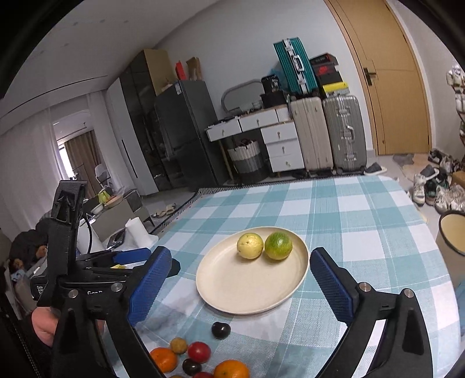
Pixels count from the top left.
What displacement of the plate at (236,285), in camera-frame left/right, up/down and forward/back, would make it coincide with the green citrus fruit at (278,244)? Measure in centimeters. A rough figure will do.
Answer: right: 7 centimetres, up: 7 centimetres, forward: 0 centimetres
is the green citrus fruit at (278,244) narrow enough for a gripper opening of 2 centimetres? (Y/N)
Answer: N
Going from the pale fruit at (249,243) to the plate at (236,285), what are the camera-frame left/right, up/down and forward/back distances? Measure in centimeters. A rough figure will do.
Answer: left: 2 centimetres, down: 7 centimetres, back: 3 centimetres
